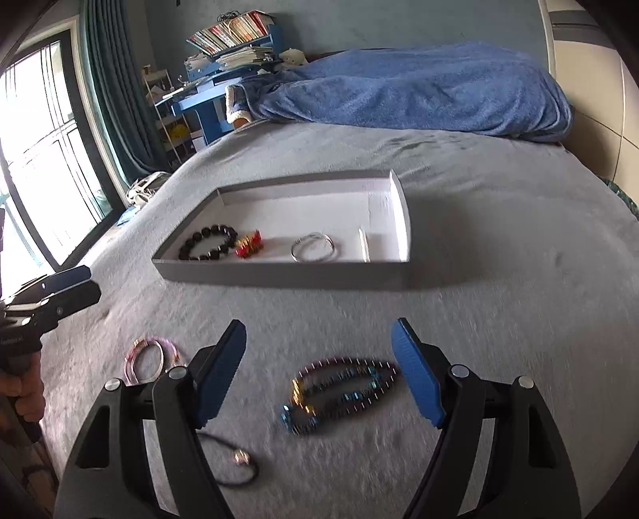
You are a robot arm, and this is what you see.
Would you say the spot at pixel (427, 188) lies more than 20cm from where the camera is? Answer yes or no.
Answer: yes
Say the depth of the spot at pixel (323, 105). Report lengths in cm.
Answer: It's about 79.5cm away.
So how far away from us is the spot at pixel (401, 283) in this picture? Report lengths in cm.
Answer: About 20.4cm.
Which of the two, the spot at pixel (221, 232) or the spot at pixel (300, 292), is further from the camera?
Answer: The spot at pixel (221, 232) is the farther one.
In this picture, how far from the camera is the spot at pixel (363, 446)? Report lengths in cm.
Answer: That's 12.2cm.
how about the spot at pixel (205, 163), is it farther than 80cm from the camera
Answer yes or no.
Answer: no
Say how far the spot at pixel (323, 105) is from the spot at pixel (300, 292). Report lengths in cm.
Answer: Straight line: 84.0cm.
